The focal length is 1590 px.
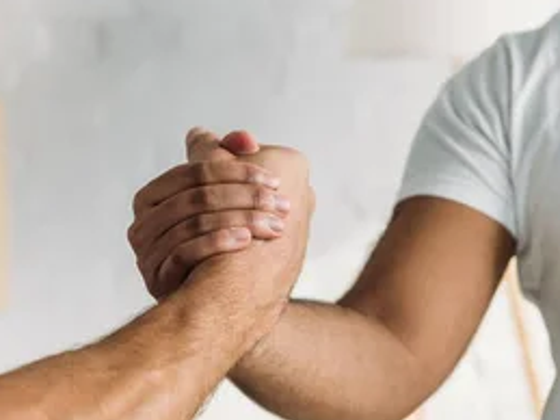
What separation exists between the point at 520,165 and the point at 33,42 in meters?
1.72

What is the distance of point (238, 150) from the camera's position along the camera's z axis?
4.74 ft

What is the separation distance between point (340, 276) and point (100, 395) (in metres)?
2.34

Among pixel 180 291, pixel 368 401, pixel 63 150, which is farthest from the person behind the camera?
pixel 63 150

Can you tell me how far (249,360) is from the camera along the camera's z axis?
144 centimetres

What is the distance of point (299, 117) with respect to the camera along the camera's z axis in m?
3.31

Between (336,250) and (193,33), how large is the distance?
1.84ft

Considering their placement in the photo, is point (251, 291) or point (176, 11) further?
point (176, 11)

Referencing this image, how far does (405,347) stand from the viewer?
1534 millimetres

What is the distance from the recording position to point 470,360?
3.49 metres

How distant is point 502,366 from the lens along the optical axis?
351 centimetres

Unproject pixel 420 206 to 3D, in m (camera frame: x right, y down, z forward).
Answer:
(0.14, 0.00, 1.55)

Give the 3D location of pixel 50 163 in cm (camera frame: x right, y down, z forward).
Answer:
(-45, -9, 313)

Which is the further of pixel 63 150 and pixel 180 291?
pixel 63 150

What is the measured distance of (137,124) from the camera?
10.4ft

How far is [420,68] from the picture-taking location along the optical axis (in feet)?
11.1

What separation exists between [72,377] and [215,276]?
0.80 feet

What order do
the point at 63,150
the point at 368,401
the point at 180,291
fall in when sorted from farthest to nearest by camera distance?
the point at 63,150 → the point at 368,401 → the point at 180,291

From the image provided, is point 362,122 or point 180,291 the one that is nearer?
point 180,291

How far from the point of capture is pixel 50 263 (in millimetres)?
3158

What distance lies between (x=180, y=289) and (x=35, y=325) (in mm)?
1942

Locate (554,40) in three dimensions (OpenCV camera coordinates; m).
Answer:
(0.27, -0.16, 1.55)

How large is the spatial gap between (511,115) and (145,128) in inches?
68.0
